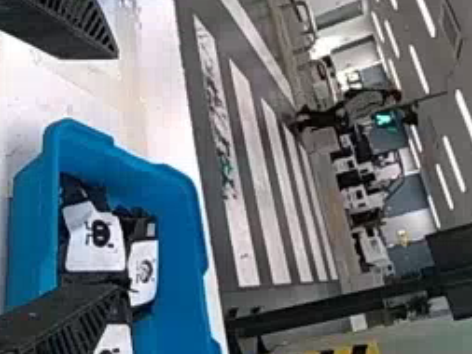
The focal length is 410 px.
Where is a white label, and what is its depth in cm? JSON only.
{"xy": [96, 248], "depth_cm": 35.3}
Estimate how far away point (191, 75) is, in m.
2.951
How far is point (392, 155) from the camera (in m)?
8.870
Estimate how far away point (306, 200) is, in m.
5.763
